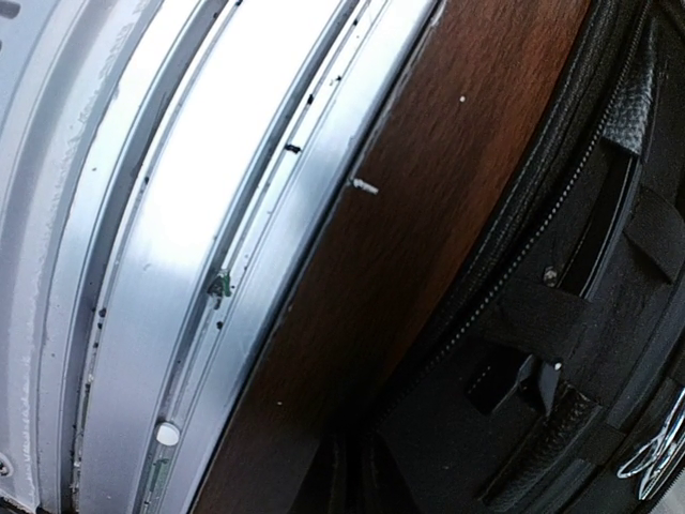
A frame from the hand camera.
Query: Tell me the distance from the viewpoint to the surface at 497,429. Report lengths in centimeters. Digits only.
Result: 9.9
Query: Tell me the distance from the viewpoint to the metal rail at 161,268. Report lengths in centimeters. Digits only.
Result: 7.8
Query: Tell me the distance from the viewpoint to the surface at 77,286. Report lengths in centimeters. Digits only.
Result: 7.5
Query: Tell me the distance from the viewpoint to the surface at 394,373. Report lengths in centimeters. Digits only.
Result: 9.3
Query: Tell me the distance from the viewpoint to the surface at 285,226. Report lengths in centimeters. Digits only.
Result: 8.1
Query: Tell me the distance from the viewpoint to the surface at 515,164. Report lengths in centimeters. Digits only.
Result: 8.6
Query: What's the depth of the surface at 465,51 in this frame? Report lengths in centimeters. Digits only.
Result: 7.8
